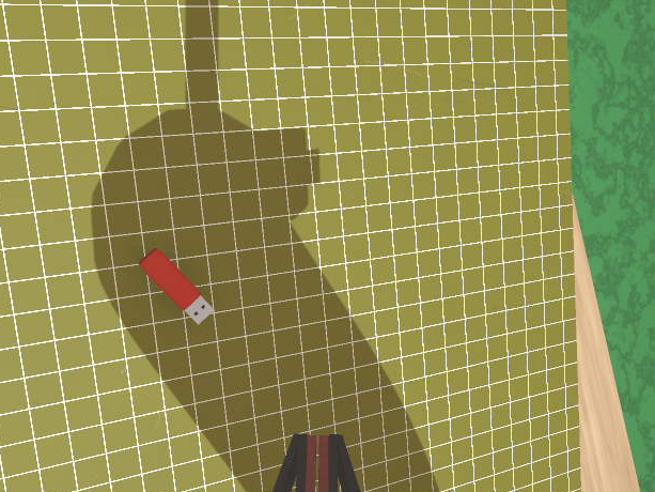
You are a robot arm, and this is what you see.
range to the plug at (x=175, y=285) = 0.332 metres.
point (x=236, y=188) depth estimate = 0.350 metres.
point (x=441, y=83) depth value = 0.393 metres.
